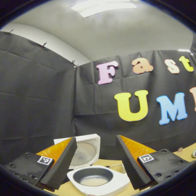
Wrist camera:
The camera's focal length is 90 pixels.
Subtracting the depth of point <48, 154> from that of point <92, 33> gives 154.0 centimetres.
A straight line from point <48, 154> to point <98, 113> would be 87.5 centimetres long.
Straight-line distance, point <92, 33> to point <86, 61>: 118.6 centimetres.
